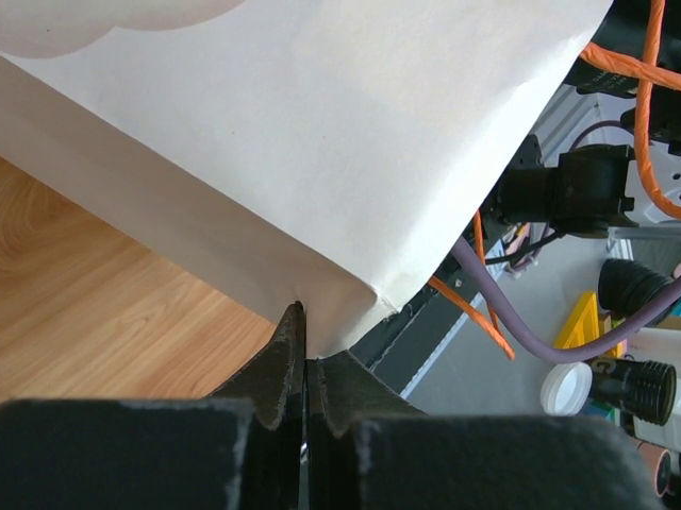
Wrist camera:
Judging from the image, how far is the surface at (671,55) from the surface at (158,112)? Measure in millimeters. roughly 205mm
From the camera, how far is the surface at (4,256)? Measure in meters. roughly 0.242m
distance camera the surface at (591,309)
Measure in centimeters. roughly 74.5cm
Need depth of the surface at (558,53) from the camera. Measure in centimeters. roughly 12.4cm
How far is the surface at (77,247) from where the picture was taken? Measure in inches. roughly 10.5in
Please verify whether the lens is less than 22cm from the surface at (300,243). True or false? true
